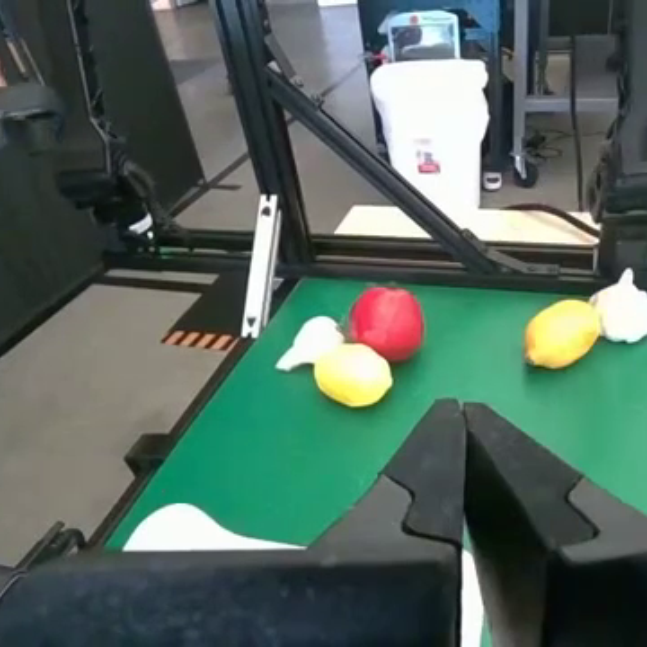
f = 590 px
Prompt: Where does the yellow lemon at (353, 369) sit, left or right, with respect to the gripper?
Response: left

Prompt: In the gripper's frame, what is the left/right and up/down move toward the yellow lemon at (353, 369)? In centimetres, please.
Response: 5.7 left / 14.6 down

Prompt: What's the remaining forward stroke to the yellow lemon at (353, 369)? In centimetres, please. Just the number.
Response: 34.1

